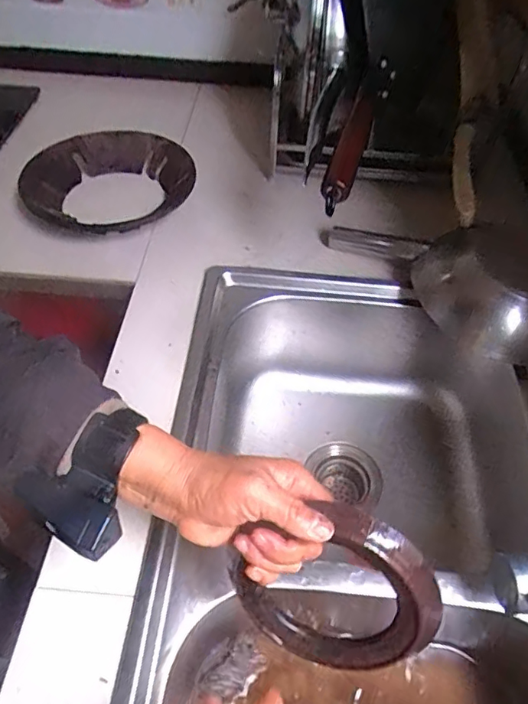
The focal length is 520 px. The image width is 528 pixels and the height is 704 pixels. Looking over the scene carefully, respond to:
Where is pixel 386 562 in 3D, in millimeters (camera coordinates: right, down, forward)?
(78, 135, 332)

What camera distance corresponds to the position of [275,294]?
69.1cm

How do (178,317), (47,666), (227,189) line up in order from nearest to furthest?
(47,666) → (178,317) → (227,189)

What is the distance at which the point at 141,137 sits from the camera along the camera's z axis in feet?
2.728

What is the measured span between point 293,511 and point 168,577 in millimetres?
195

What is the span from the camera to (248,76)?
0.938 meters

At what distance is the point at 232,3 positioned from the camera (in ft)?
2.995

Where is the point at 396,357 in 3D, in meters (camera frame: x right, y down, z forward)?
(0.201, 0.009, 0.790)

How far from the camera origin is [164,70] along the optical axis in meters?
1.013

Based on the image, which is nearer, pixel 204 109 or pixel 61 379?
pixel 61 379

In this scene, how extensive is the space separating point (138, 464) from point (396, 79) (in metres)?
0.548

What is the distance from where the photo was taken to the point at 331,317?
2.427ft

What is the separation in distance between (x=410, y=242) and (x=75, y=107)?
29.47 inches

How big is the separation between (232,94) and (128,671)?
2.982 ft

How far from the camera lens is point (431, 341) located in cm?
73.6

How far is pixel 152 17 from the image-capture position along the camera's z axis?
3.264 feet

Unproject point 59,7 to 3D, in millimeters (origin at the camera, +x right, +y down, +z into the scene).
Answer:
(-383, -645, 970)

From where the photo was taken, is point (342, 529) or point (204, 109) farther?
point (204, 109)

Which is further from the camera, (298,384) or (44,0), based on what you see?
(44,0)

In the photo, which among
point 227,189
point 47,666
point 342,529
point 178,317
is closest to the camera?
point 342,529

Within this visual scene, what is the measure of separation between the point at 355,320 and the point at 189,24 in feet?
2.202

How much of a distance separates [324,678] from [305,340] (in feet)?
1.397

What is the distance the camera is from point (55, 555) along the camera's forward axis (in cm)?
46.7
